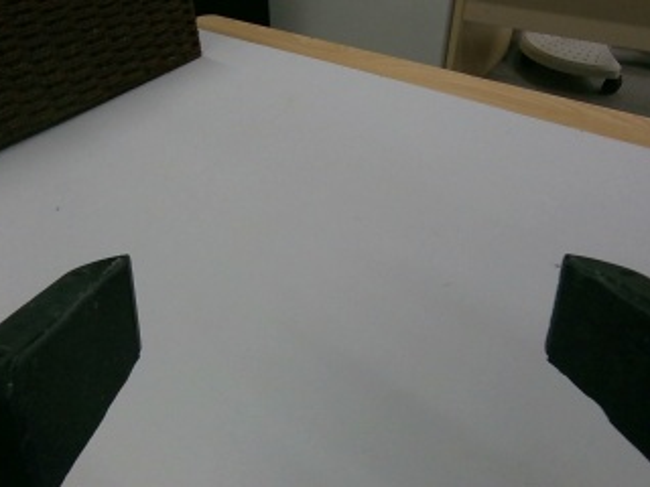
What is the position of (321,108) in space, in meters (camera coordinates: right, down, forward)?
(-0.003, -0.131, 0.430)

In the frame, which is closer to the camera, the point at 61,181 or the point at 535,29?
the point at 61,181

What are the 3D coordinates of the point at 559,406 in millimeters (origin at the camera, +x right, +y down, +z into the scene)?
(110, 77, 212)

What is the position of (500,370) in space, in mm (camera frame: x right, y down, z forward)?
(88, 64, 227)

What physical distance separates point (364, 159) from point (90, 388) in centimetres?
31.5

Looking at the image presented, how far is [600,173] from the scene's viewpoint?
1.113 feet

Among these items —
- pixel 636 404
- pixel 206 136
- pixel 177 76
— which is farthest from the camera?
pixel 177 76

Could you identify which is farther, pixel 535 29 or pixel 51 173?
pixel 535 29

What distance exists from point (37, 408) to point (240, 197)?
281mm

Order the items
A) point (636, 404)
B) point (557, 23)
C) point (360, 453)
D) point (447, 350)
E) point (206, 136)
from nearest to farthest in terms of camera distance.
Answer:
point (636, 404) < point (360, 453) < point (447, 350) < point (206, 136) < point (557, 23)

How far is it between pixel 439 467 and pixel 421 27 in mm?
1475

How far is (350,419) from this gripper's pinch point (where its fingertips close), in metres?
0.12

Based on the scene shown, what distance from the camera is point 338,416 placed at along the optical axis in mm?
211

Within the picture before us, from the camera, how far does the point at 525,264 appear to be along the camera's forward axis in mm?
276

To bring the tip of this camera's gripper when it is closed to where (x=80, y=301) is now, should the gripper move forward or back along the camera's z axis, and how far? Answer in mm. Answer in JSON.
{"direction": "back", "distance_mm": 42}

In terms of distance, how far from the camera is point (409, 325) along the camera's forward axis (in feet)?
0.81

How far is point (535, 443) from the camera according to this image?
20.0 cm

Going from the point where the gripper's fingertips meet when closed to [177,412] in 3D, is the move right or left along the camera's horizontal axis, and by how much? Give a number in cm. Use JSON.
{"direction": "left", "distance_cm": 7.6}

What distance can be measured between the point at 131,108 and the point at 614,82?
1734mm

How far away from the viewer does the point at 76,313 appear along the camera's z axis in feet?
0.23

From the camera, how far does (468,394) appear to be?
218mm

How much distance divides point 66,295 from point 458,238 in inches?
10.21

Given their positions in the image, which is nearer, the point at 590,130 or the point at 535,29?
the point at 590,130

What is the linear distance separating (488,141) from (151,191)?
0.28 m

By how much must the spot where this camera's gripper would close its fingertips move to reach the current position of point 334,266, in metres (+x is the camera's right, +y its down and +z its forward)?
(0.003, 0.008, 0.168)

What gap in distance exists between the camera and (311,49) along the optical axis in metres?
0.57

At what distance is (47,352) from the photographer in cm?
6.3
